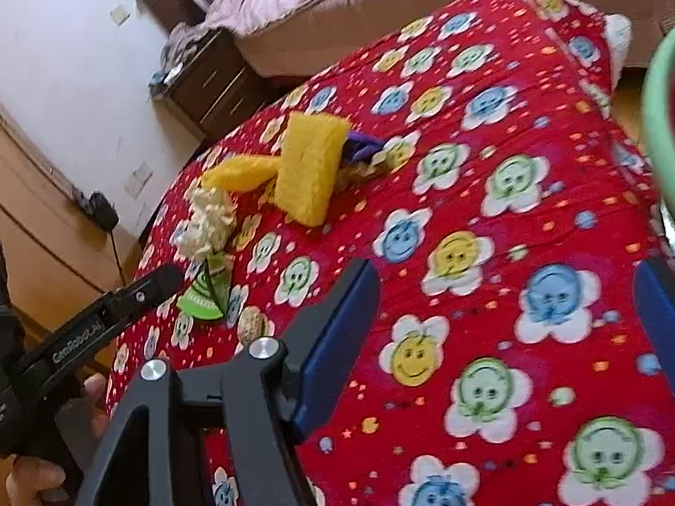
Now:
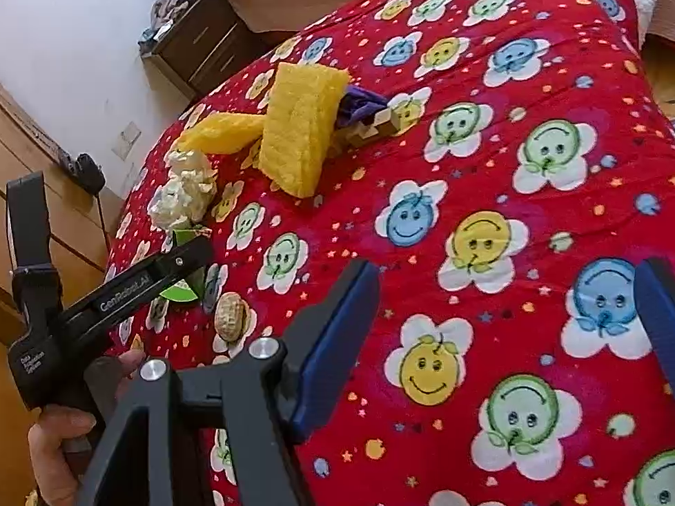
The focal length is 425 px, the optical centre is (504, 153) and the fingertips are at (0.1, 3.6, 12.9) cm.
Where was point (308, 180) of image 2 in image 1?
[318, 212]
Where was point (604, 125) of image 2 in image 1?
[556, 158]
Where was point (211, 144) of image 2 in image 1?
[232, 182]
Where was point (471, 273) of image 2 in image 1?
[447, 281]
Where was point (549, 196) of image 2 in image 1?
[510, 217]
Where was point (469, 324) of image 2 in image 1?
[446, 320]
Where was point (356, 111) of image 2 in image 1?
[357, 153]
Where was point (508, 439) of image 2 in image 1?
[473, 410]
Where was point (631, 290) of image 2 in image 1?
[571, 289]
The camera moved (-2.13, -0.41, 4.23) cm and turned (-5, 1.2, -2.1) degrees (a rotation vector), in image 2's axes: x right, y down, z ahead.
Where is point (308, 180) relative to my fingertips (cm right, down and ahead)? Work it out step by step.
Match in image 1: (318, 212)
Lens distortion: too large to triangulate
Depth by eye ≈ 22.1 cm
Right of the camera ≈ -11.0 cm
Down from the camera ≈ 1.5 cm
Offset = (right, down, depth) - fingertips = (-11.0, 1.5, 22.1) - (0.1, 3.6, 12.9) = (-11.1, -2.1, 9.2) cm
Between the fingers? no
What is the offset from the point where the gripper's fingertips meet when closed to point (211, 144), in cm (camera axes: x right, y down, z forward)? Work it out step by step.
Match in image 1: (232, 182)
Lens distortion: too large to triangulate
Depth by eye ≈ 25.9 cm
Right of the camera ≈ -21.6 cm
Down from the camera ≈ -0.7 cm
Offset = (right, down, depth) - fingertips = (-21.6, -0.7, 25.9) - (0.1, 3.6, 12.9) = (-21.7, -4.3, 13.0) cm
Between the fingers? no
